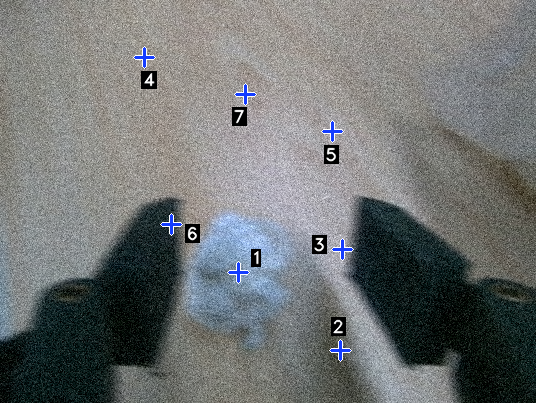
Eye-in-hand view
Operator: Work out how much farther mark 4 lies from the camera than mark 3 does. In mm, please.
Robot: 48 mm
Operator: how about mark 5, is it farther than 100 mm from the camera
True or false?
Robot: true
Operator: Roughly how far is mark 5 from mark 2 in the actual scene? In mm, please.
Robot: 92 mm
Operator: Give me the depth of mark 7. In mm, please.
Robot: 178 mm
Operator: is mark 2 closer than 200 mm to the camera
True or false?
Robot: true
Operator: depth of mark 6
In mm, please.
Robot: 87 mm
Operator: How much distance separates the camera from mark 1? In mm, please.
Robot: 122 mm
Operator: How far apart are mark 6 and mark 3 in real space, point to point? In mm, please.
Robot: 77 mm
